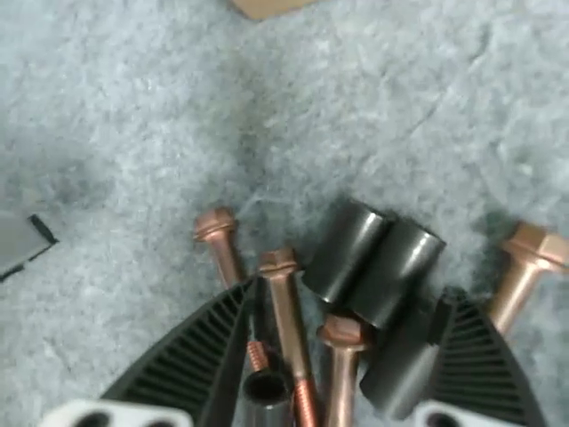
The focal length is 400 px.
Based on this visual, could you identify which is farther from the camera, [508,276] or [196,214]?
[196,214]

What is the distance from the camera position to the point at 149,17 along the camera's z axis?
0.643ft

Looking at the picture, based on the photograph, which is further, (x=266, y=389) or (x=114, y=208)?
(x=114, y=208)

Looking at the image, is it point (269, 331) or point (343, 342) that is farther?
point (269, 331)

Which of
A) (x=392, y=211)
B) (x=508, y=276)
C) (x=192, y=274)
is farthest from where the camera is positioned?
(x=192, y=274)

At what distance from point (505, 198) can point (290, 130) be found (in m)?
0.079

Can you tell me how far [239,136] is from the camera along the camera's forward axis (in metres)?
0.167

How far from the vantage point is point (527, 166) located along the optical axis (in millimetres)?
120

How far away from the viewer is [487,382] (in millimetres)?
84

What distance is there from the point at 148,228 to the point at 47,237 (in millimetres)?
46

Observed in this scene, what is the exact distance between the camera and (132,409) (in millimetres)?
71

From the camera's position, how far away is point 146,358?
87mm

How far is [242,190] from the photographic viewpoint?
16.5cm

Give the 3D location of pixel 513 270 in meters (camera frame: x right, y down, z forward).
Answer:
(0.062, 0.016, 0.113)

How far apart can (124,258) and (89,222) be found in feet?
0.101

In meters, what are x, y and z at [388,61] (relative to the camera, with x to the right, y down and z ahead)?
(0.033, -0.053, 0.141)

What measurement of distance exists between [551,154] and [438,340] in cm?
6.4

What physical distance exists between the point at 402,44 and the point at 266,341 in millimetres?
119

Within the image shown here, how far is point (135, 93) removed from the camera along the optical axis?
0.196 metres

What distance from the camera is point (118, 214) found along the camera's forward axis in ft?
0.644

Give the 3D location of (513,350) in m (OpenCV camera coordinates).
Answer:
(0.065, 0.041, 0.119)

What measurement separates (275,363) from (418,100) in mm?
107

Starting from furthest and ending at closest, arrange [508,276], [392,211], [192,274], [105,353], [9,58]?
[9,58], [105,353], [192,274], [392,211], [508,276]
